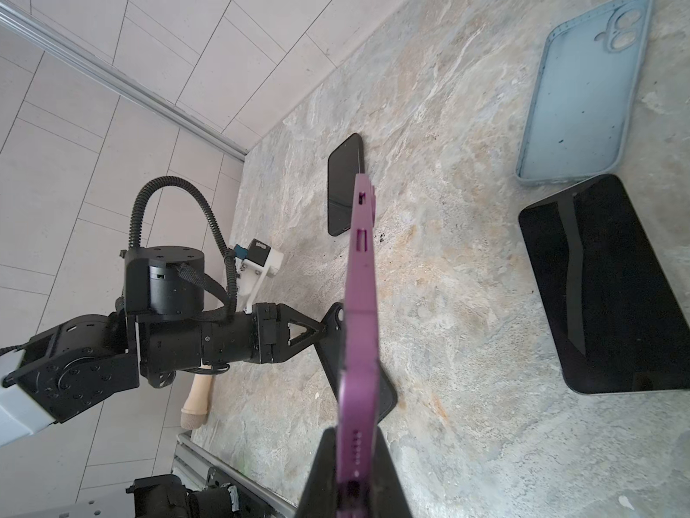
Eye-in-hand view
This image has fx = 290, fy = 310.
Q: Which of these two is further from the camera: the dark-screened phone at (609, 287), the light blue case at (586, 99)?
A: In this photo, of the dark-screened phone at (609, 287) and the light blue case at (586, 99), the more distant one is the light blue case.
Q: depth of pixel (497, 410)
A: Pixel (497, 410) appears at a camera distance of 23.2 cm.
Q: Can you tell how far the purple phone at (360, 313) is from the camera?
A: From where the picture was taken, the purple phone at (360, 313) is about 6.7 cm away.
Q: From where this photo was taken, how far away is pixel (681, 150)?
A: Along the camera's viewing axis, pixel (681, 150) is 20.7 cm out.
